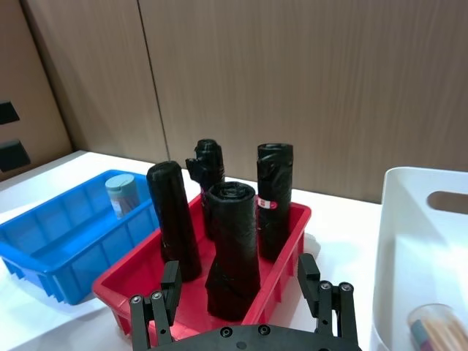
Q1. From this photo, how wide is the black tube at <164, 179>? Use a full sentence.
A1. The black tube at <164, 179> has a width of 3.8 cm.

